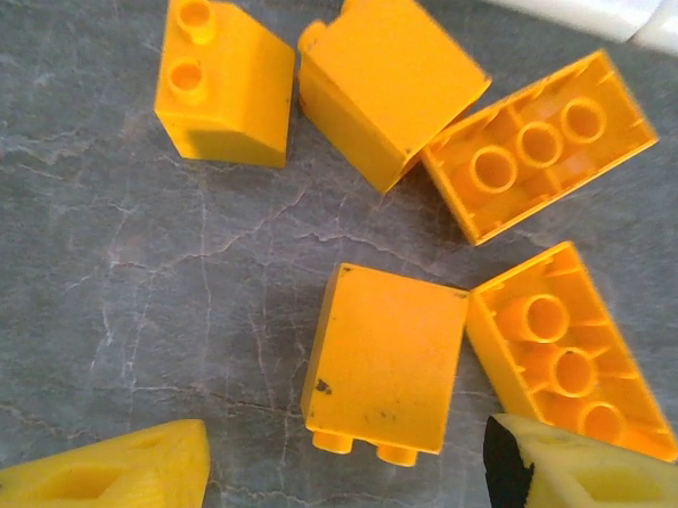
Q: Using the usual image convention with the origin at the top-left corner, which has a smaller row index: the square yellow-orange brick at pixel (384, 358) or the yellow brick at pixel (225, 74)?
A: The yellow brick
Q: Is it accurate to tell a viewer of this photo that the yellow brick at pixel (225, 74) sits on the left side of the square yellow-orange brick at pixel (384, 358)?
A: Yes
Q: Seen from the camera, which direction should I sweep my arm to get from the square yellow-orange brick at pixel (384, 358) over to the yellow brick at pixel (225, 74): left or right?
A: Left
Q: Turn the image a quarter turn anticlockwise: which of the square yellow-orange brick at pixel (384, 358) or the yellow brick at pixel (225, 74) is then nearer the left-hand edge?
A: The yellow brick
